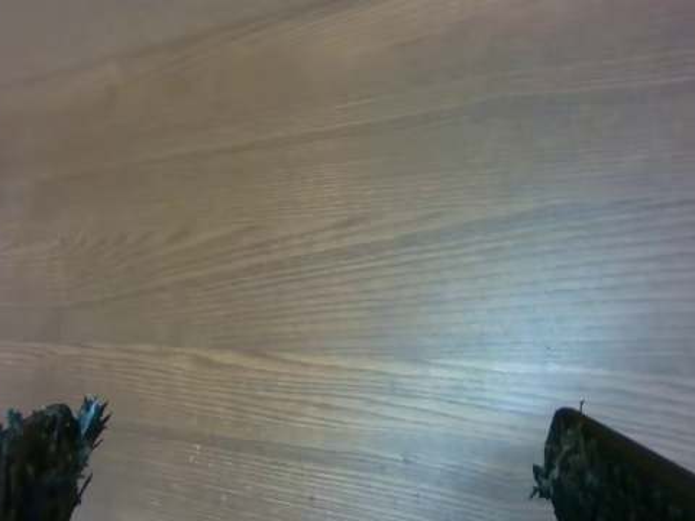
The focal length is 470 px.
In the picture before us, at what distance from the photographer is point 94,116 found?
58.1cm

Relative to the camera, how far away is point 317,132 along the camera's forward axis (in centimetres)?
45.6

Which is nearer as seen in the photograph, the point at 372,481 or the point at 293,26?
the point at 372,481

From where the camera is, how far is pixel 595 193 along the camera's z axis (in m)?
0.36

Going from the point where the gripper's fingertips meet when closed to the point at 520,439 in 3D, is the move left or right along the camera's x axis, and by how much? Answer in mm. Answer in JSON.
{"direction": "right", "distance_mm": 123}

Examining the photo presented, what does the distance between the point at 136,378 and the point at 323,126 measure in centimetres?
30.5

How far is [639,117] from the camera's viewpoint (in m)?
0.36

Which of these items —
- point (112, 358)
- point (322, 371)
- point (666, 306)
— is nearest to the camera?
point (666, 306)

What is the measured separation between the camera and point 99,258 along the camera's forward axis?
0.51 m

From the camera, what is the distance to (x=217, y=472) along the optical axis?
0.39 m

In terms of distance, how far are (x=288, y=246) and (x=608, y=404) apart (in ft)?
0.90

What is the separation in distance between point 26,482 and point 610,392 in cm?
33.5

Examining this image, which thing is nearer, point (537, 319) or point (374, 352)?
point (537, 319)

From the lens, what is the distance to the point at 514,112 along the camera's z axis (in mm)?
396

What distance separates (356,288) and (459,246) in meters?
0.09

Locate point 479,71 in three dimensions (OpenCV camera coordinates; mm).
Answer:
(116, -166, 417)

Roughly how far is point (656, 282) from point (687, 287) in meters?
0.02

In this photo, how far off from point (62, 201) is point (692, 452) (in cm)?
64.3

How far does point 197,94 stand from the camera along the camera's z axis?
52.9 cm

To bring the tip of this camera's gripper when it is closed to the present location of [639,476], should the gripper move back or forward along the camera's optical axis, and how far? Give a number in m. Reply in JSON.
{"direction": "back", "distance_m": 0.024}

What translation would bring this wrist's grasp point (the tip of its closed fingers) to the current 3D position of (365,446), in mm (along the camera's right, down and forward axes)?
(19, 106, 262)

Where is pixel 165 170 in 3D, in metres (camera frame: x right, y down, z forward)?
(-0.202, -0.101, 0.510)

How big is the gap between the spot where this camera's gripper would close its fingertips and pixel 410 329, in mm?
283

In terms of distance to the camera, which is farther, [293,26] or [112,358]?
[293,26]

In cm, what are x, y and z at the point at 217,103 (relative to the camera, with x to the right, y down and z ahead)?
(-14.4, -17.5, 51.3)

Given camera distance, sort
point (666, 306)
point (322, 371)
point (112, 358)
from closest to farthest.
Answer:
point (666, 306) < point (322, 371) < point (112, 358)

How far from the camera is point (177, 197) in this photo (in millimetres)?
493
